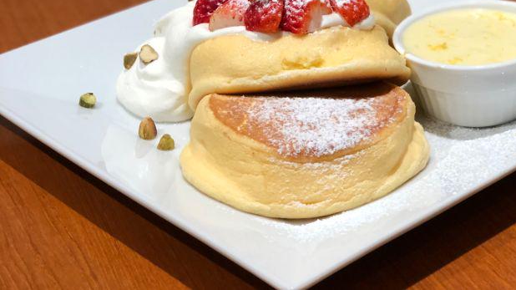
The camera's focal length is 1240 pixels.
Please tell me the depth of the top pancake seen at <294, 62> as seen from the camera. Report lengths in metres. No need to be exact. 0.60 m
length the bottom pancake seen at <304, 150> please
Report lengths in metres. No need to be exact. 0.11 m
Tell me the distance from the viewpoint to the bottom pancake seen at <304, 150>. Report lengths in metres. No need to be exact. 0.56 m
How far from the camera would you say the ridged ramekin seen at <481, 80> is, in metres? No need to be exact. 0.62 m
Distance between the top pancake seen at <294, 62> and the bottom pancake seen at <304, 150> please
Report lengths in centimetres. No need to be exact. 5 cm
